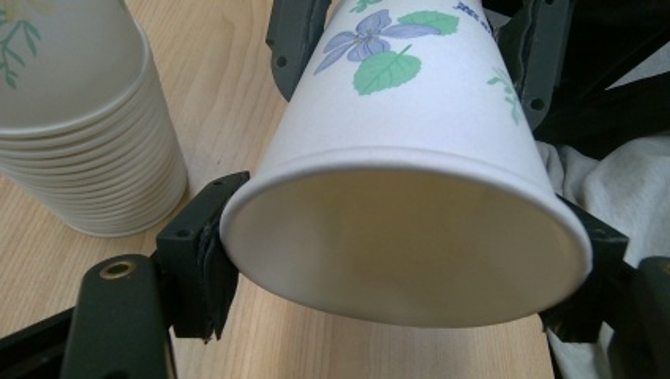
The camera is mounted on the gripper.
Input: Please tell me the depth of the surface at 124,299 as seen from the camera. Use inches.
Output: 2.3 inches.
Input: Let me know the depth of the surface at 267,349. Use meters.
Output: 0.179 meters.
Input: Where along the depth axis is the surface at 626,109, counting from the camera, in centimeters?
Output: 29.1 centimeters.
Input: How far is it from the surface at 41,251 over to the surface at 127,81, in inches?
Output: 4.7 inches.
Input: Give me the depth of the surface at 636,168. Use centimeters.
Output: 24.4 centimeters.
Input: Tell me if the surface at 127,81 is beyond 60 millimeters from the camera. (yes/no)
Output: Yes.
